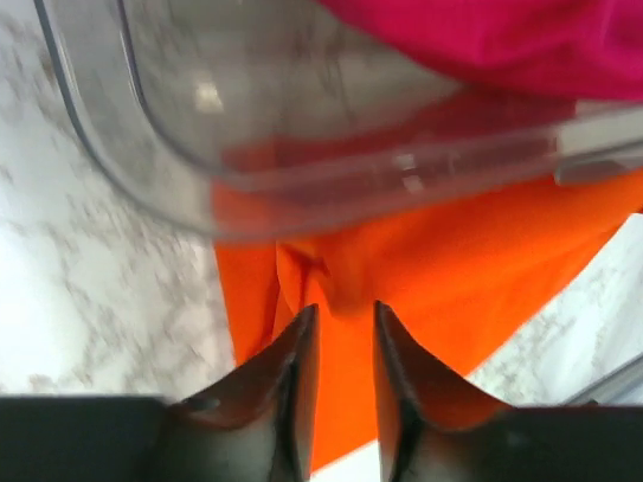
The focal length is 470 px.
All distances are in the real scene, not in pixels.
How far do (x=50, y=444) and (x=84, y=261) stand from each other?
0.604ft

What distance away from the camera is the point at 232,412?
0.064 meters

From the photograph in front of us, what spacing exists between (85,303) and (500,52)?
20.5 cm

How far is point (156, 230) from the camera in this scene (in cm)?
20.7

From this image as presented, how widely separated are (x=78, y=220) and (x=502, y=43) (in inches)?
7.24

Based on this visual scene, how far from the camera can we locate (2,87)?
0.520 ft

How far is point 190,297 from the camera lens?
231 mm

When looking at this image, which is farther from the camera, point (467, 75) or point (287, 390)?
point (467, 75)

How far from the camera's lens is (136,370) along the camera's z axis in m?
0.235

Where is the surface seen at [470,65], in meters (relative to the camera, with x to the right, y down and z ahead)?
(0.061, -0.071, 0.186)

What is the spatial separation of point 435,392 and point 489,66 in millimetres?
157

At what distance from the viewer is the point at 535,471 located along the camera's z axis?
32 millimetres

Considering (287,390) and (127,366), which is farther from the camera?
(127,366)

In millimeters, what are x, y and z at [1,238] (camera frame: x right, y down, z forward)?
(-119, -1, 179)

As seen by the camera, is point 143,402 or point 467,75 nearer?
point 143,402

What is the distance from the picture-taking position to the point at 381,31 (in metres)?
0.166

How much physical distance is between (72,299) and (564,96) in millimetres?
232

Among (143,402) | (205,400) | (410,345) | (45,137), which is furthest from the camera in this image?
(45,137)

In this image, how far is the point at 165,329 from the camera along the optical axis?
23.2 cm

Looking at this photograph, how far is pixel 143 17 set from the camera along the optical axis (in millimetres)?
168

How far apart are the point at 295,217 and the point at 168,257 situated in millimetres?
105

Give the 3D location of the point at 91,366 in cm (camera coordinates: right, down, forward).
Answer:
(-10.8, 5.9, 22.2)

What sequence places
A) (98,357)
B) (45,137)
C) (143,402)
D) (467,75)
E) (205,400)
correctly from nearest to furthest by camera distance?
(143,402) → (205,400) → (45,137) → (467,75) → (98,357)
